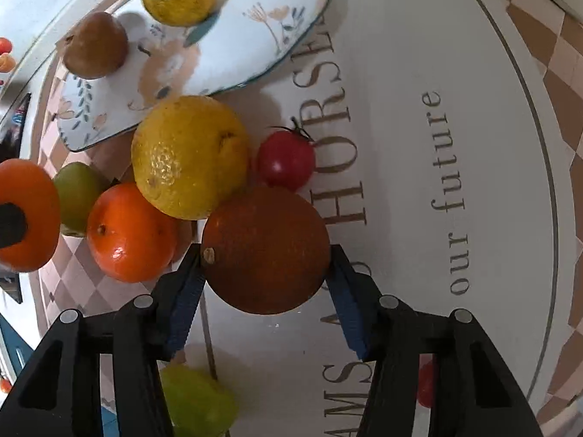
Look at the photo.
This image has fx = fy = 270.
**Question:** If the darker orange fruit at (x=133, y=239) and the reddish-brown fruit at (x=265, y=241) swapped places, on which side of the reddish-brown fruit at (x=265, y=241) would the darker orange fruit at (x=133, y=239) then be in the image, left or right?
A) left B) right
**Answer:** B

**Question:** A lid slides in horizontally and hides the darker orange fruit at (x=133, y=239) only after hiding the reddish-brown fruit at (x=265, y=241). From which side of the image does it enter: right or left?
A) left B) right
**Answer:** B

